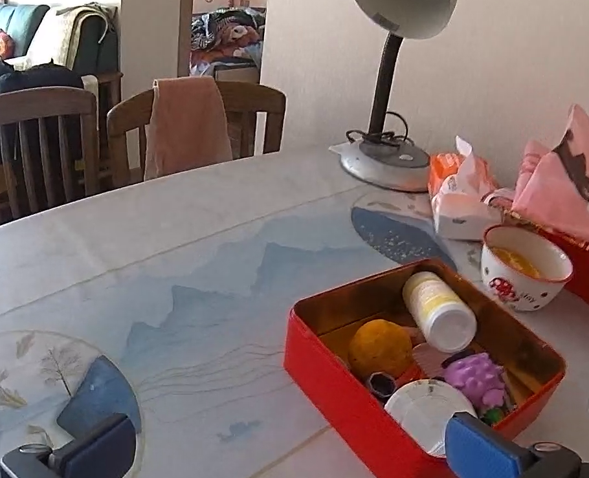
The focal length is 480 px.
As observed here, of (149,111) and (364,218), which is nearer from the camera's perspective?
(364,218)

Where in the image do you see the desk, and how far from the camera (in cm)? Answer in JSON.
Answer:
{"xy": [51, 284], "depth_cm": 46.9}

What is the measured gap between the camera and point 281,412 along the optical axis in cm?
36.7

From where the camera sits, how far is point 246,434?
1.133 feet

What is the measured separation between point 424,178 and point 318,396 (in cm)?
48.4

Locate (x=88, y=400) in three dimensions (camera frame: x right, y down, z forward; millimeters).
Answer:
(-168, 126, 351)

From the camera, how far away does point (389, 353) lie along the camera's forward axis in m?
0.367

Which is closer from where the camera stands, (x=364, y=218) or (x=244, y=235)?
(x=244, y=235)

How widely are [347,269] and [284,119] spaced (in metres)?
0.817

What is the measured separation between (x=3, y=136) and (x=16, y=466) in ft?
3.995

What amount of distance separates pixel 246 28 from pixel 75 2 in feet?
5.012

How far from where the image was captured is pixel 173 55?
6.969 ft

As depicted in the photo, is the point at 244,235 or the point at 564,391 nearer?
the point at 564,391

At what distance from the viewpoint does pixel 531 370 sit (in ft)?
1.296

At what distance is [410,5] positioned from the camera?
0.560 meters

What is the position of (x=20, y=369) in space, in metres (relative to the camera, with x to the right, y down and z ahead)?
(-0.241, 0.108, 0.366)

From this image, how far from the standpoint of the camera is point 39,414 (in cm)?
33.1

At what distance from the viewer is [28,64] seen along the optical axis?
2106 mm
